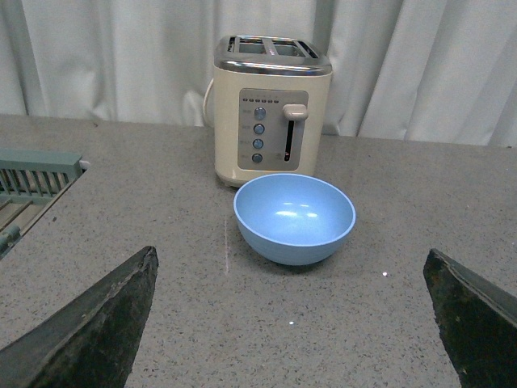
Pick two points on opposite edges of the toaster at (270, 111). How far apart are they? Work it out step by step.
Real size ≈ 14.5 cm
Edges: (214, 111), (324, 111)
Apparent size = 324 - 214 = 110 px
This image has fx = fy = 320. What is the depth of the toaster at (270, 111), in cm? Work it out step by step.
Distance = focal length × real size / apparent size = 320 × 14.5 / 110 = 42.2 cm
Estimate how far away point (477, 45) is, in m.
0.588
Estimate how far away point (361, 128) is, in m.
0.691
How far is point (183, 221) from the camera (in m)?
0.424
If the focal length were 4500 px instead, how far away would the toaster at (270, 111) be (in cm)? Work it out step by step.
Distance = focal length × real size / apparent size = 4500 × 14.5 / 110 = 593.2 cm
